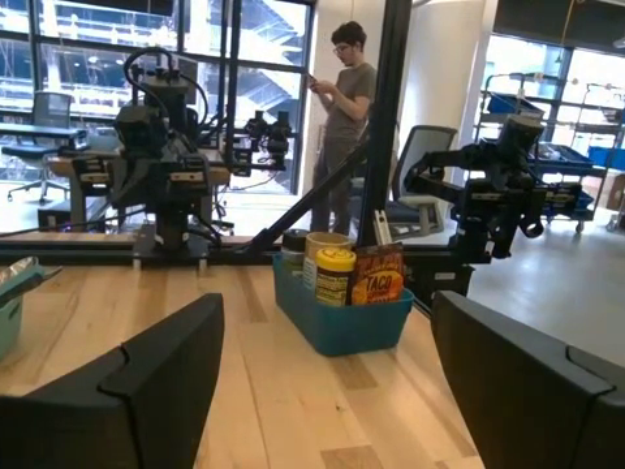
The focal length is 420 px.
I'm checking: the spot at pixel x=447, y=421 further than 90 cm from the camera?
No.
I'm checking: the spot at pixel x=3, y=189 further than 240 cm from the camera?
Yes.
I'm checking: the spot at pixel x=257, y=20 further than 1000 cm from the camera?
No.
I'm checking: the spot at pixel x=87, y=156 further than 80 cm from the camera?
No.
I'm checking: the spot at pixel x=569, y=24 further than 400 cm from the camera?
Yes.
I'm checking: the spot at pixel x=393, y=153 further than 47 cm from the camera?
Yes.
